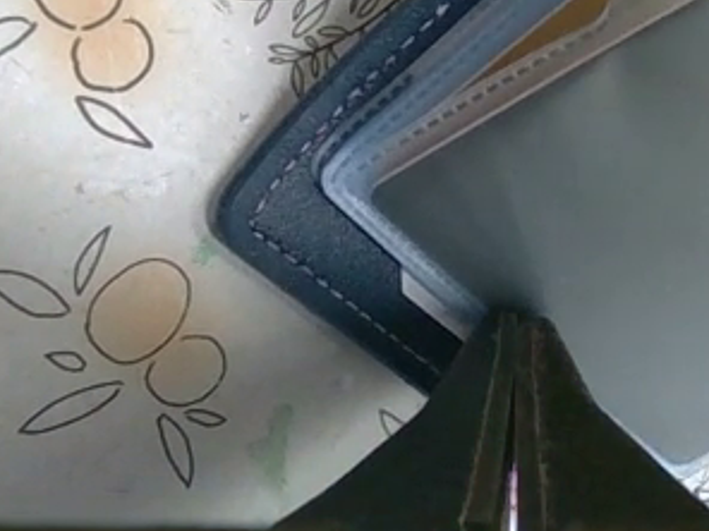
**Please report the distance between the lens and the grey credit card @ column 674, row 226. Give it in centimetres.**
Around 12.9 cm.

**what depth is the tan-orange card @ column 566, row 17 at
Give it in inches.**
Roughly 4.6 in from the viewpoint.

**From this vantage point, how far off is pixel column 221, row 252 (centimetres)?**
I'd say 12.9 cm.

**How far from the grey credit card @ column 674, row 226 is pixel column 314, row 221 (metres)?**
Approximately 0.046 m.

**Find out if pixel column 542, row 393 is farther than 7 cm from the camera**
Yep

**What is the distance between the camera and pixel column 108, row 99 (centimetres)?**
Its depth is about 11.8 cm.

